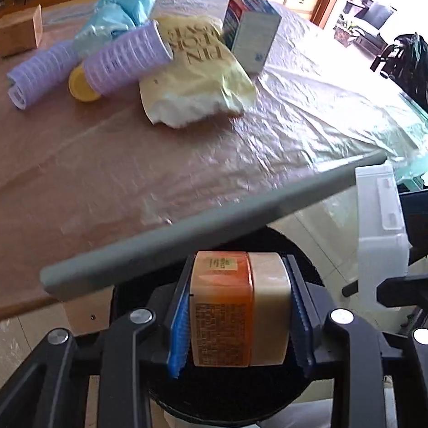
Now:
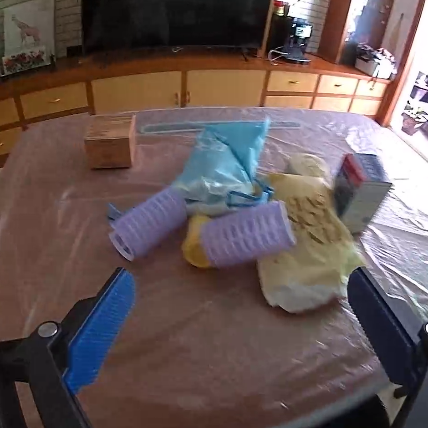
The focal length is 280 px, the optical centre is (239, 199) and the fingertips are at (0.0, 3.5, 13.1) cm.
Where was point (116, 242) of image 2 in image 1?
[14, 97]
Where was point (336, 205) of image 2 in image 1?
[226, 45]
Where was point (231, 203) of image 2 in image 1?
[115, 41]
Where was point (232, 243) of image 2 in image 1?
[110, 63]
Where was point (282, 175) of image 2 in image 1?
[167, 16]
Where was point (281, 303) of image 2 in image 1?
[163, 119]
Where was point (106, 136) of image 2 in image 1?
[12, 23]
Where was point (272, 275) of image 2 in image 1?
[152, 93]
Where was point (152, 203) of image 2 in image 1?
[46, 53]
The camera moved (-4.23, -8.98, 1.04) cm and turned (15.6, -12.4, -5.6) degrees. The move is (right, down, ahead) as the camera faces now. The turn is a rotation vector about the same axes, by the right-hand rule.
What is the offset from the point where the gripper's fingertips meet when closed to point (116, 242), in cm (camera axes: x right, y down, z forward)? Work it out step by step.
Same point in image 1: (14, 97)
Lens distortion: too large to triangulate
Depth ≈ 21.3 cm
Right of the camera ≈ -10.1 cm
Down from the camera ≈ 3.6 cm
From the fingertips = (right, down, depth) − fingertips = (-10.1, 3.6, 21.3) − (0.0, 3.5, 13.1) = (-10.1, 0.1, 8.2) cm
Between the fingers? no
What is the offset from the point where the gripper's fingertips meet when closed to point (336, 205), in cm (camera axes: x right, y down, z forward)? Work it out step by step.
Same point in image 1: (226, 45)
Lens distortion: too large to triangulate
Depth ≈ 28.1 cm
Right of the camera ≈ 10.2 cm
Down from the camera ≈ 0.6 cm
From the fingertips = (right, down, depth) − fingertips = (10.2, 0.6, 28.1) − (0.0, 3.5, 13.1) = (10.2, -2.9, 15.0) cm
Between the fingers? no
